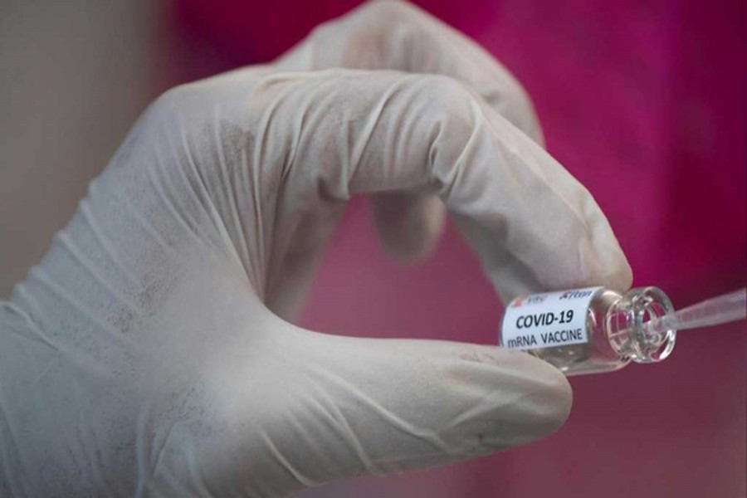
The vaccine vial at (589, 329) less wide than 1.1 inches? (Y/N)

Y.

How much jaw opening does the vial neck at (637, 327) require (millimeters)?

~14 millimeters.

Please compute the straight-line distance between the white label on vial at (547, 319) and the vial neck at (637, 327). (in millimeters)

~18 millimeters.

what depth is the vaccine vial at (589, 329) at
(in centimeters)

~25.7 centimeters.

